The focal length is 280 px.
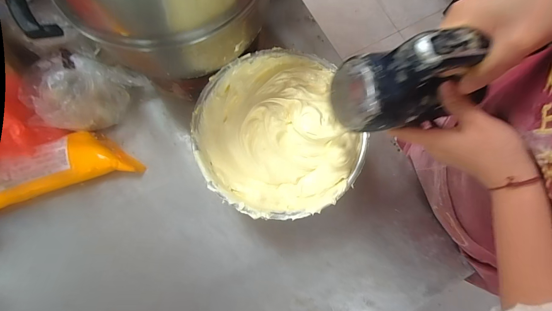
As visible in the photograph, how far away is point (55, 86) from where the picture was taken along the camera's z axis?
427 mm

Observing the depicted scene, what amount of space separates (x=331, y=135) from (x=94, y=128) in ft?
1.369

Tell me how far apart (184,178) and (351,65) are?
37.6cm

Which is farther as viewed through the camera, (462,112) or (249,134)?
(249,134)

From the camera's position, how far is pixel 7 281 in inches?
18.76

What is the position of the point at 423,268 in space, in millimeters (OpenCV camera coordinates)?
(252, 192, 473)

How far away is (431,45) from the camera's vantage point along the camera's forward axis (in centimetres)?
21.9

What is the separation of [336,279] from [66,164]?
501 mm

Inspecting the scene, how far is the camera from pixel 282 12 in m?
0.573

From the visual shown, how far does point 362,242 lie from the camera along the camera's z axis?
0.488 meters

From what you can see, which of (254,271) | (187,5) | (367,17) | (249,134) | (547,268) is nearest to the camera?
(547,268)

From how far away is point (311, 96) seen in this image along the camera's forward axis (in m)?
0.418

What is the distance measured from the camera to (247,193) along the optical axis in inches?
16.43

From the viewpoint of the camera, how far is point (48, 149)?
0.476 meters

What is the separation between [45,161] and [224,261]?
349mm

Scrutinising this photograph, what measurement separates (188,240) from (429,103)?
0.431 m

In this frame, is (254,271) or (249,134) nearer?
(249,134)

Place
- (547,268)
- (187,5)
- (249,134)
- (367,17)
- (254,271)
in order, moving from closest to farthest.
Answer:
(547,268)
(187,5)
(249,134)
(254,271)
(367,17)

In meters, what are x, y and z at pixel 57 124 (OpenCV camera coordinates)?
(-0.354, -0.050, 0.450)

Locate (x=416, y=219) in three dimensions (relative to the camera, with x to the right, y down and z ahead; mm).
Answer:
(249, 114, 493)

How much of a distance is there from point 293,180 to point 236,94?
169 mm

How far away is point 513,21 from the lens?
0.213m

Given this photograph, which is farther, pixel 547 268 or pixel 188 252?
pixel 188 252
